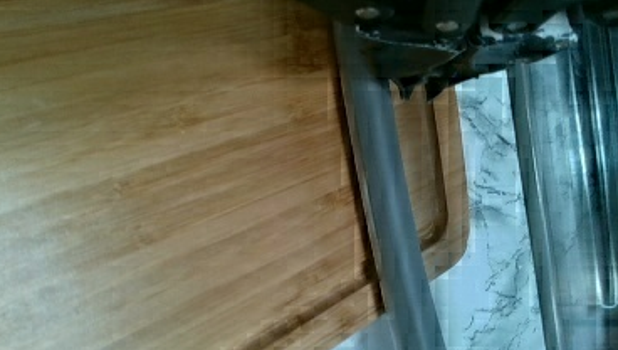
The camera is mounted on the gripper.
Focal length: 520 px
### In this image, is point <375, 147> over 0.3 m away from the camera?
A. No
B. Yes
A

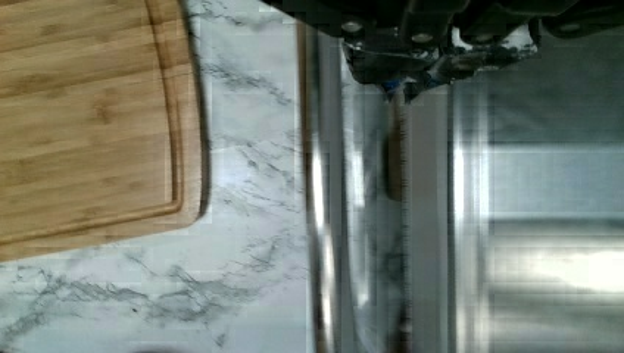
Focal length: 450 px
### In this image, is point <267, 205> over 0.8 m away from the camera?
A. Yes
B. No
B

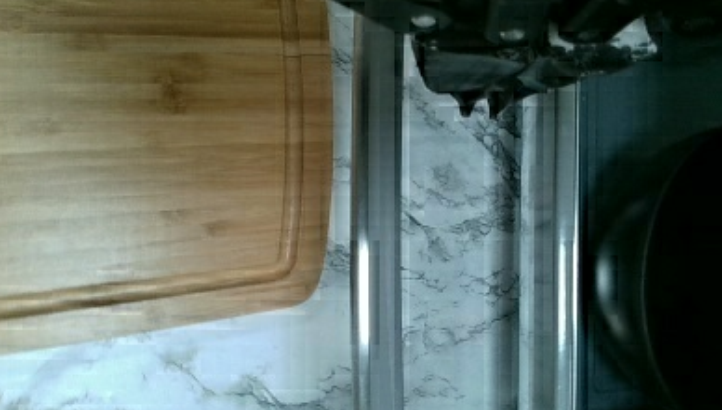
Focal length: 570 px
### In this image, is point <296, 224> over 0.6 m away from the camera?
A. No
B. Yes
A

